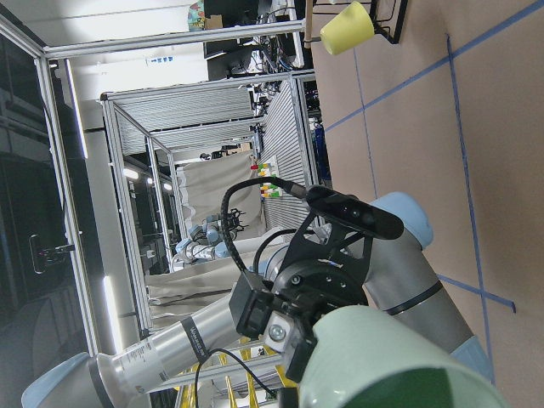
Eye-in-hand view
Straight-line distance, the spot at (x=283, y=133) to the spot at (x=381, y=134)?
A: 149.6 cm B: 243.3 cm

A

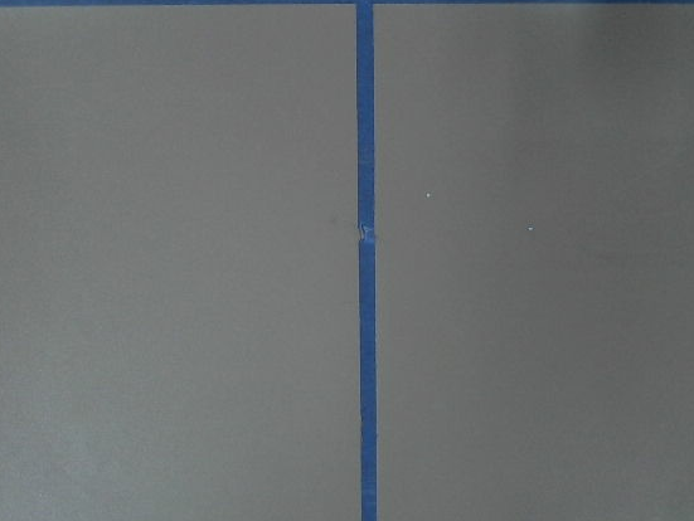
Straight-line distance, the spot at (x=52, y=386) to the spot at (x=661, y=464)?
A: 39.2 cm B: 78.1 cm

A

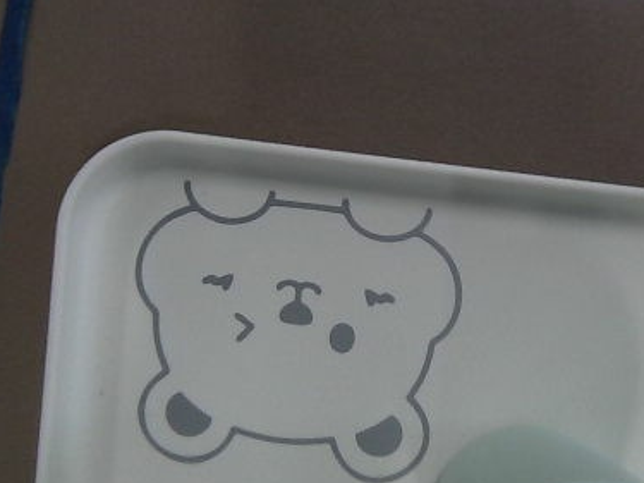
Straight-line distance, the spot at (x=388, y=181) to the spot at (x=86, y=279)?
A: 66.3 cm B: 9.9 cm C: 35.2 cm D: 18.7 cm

B

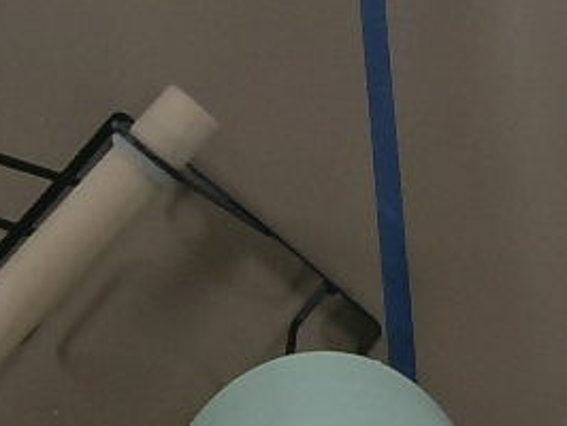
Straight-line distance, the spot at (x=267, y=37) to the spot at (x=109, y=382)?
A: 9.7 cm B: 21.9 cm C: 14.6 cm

C

